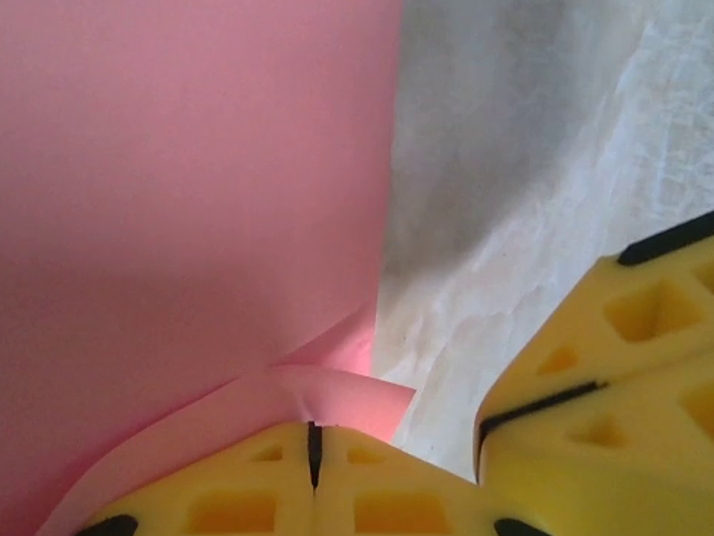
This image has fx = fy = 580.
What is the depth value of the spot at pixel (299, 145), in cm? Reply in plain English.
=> 8.1 centimetres.
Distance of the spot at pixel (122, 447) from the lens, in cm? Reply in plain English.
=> 6.8 centimetres or so.
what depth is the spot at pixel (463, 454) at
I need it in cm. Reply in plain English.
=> It's 15.3 centimetres away.
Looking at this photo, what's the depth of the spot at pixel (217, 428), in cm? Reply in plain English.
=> The camera is 8.0 centimetres from the spot at pixel (217, 428).
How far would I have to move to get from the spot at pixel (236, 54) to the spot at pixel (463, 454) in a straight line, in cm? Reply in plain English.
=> Roughly 12.0 centimetres in a straight line.
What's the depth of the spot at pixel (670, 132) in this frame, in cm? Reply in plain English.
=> Its depth is about 24.5 centimetres.
